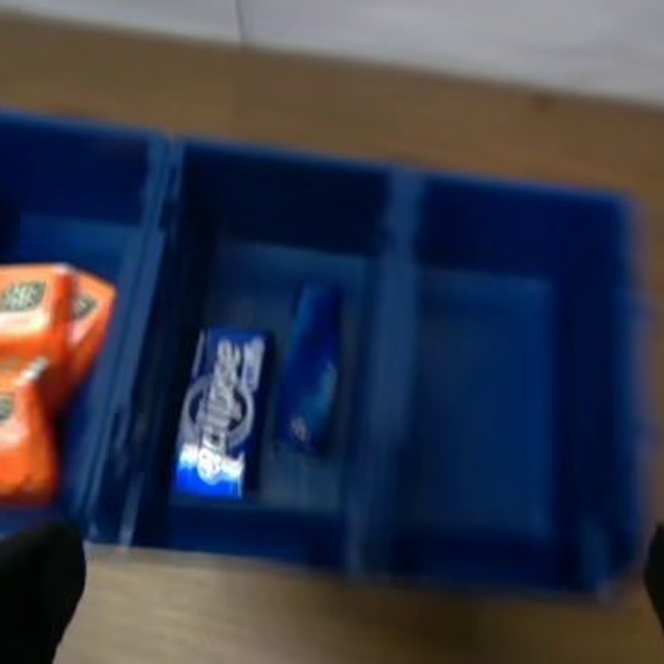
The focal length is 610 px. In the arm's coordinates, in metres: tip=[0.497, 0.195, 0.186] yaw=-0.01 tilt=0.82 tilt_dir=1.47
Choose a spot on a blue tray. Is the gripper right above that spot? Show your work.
Blue tray: at (624, 351)
Spot straight below the gripper: (334, 530)
Offset right in the picture ≈ 0.109 m
Offset up in the picture ≈ 0.070 m
Picture right, in the arm's axes = (cos(yaw), sin(yaw)) = (cos(-0.01), sin(-0.01)) = (1.000, -0.010)
Picture up, in the arm's axes = (-sin(yaw), cos(yaw)) = (0.010, 1.000)
Move = offset right × picture right + offset up × picture up = 0.109 × (1.000, -0.010) + 0.070 × (0.010, 1.000) = (0.110, 0.069) m
Goal = tip + move = (0.497, 0.195) + (0.110, 0.069) = (0.607, 0.264) m
Length of the move = √(0.110² + 0.069²) = 0.130 m
Lined up (within 0.02 m)? 0.130 ≥ 0.02, so no
